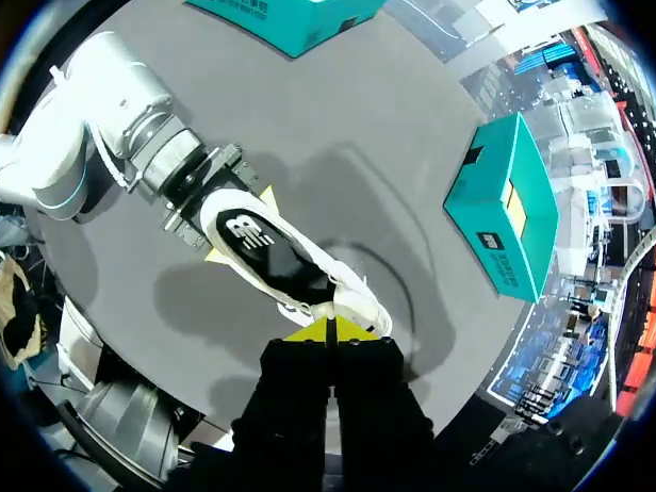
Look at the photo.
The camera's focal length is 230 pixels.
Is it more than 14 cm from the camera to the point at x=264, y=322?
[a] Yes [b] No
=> a
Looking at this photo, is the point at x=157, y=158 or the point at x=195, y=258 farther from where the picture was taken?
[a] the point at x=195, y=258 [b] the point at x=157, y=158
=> a
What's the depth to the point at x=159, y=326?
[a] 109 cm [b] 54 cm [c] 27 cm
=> c
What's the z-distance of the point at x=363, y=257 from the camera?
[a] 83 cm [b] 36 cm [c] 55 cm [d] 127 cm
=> b
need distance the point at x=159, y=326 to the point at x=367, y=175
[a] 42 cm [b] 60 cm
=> a
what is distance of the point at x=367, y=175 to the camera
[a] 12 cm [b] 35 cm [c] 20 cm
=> b
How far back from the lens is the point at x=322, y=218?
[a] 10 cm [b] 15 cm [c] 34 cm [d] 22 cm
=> c
